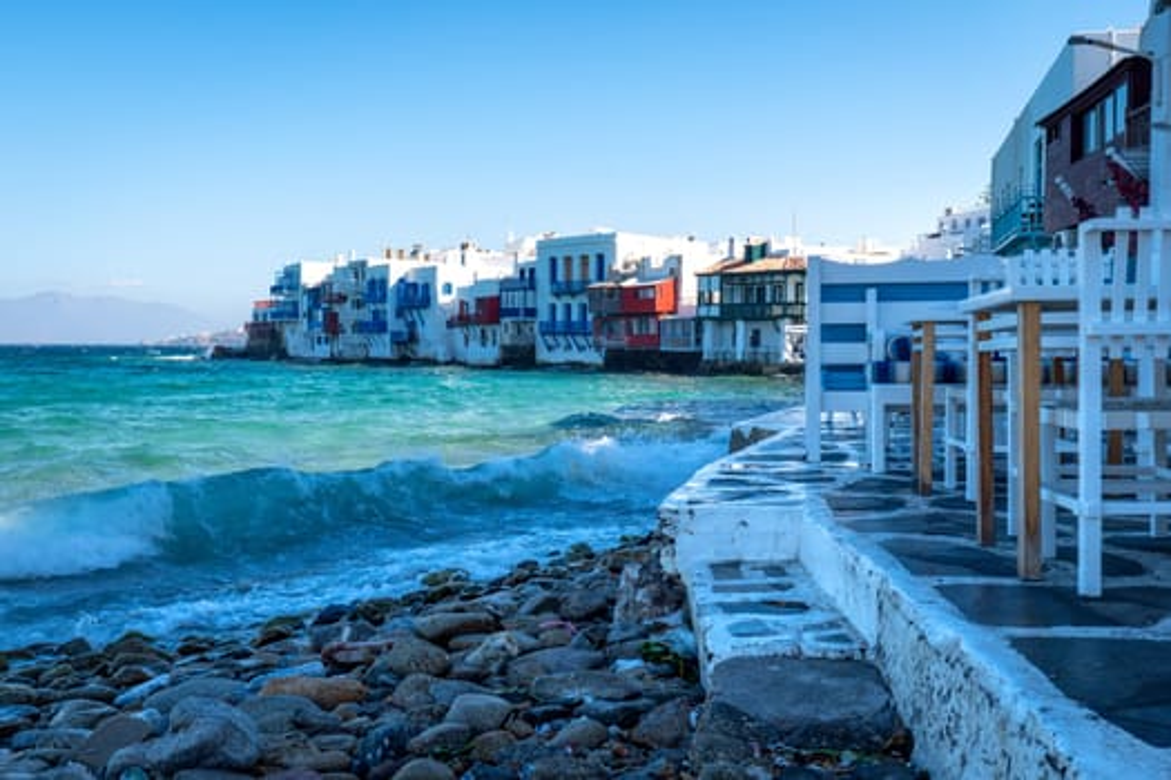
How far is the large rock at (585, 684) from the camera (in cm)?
379.7
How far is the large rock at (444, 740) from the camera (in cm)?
344.1
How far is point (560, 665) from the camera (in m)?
4.254
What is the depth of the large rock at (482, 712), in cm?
364.3
